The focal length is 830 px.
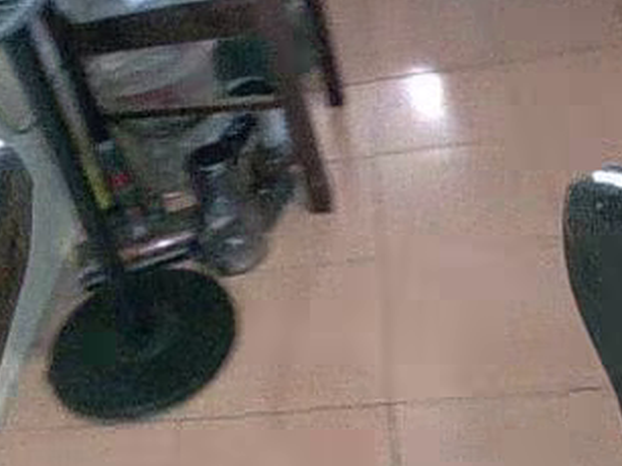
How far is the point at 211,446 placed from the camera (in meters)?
1.054

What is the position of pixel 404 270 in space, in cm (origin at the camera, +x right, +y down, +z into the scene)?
(13.4, 5.2, 123.1)

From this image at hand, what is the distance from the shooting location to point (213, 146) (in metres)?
1.204

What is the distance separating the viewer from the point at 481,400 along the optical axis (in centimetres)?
103.9

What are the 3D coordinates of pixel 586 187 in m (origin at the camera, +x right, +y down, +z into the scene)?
(0.033, -0.006, 0.101)

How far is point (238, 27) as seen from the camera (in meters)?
1.125

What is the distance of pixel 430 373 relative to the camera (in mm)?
1080

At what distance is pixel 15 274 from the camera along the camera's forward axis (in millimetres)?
95

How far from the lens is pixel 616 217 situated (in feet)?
0.306

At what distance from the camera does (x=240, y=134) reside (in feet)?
4.144

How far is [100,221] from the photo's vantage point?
3.592 ft
